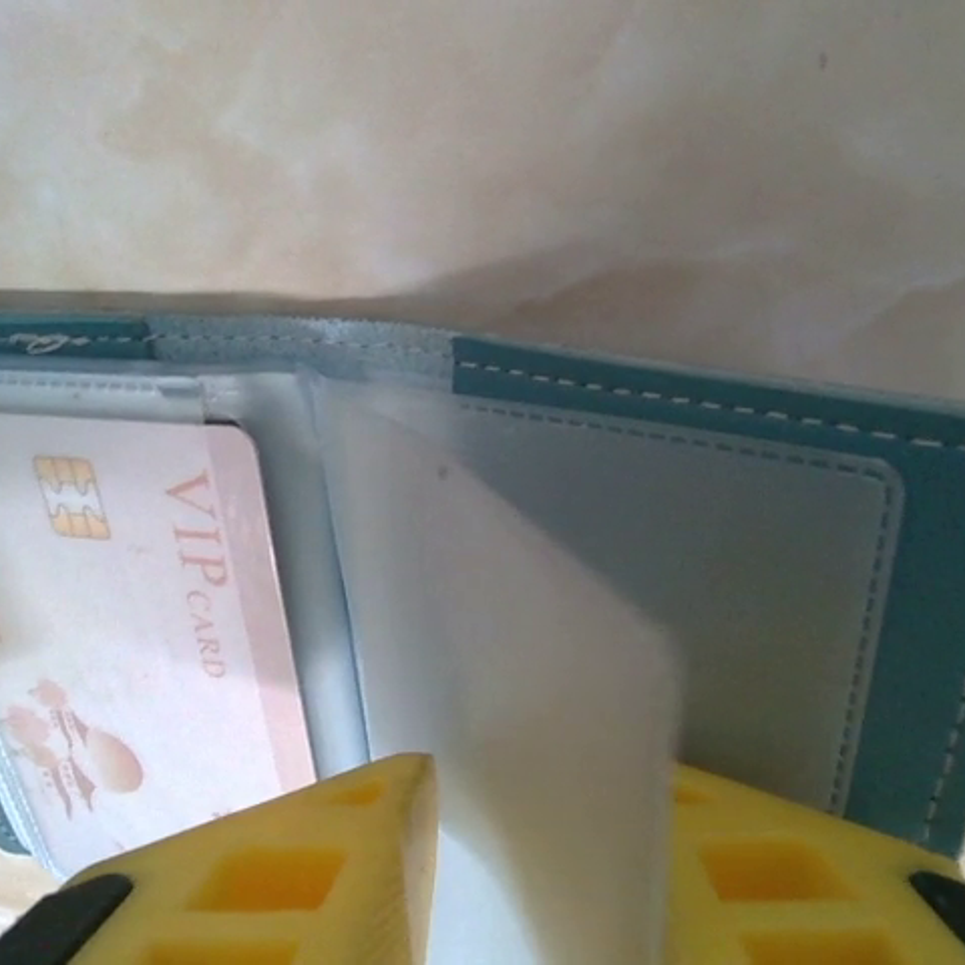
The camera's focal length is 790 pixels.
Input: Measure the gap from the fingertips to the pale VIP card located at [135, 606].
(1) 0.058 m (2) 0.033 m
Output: (1)
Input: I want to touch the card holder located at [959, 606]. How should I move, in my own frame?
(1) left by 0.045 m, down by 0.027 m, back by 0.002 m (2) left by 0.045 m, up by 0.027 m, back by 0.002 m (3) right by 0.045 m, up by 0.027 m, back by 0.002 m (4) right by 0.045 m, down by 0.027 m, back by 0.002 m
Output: (3)
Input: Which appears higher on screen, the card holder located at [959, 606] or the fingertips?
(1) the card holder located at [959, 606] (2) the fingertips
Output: (1)
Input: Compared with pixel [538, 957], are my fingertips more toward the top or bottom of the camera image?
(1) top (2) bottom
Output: (1)
